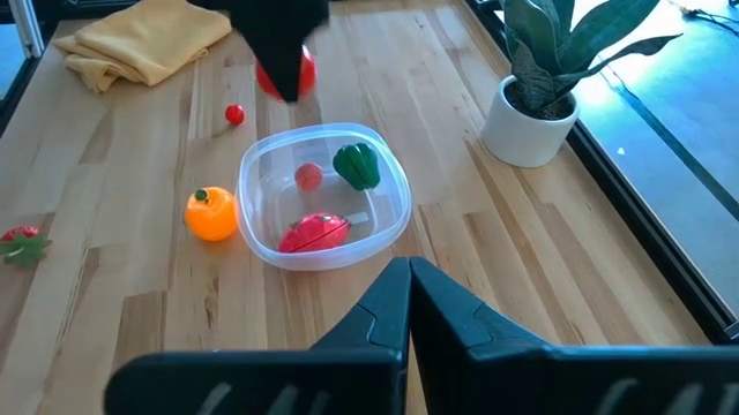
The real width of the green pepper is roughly 5.6 cm.
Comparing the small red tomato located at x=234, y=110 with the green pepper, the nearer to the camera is the green pepper.
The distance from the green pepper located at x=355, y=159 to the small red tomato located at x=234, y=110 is 19.3 cm.
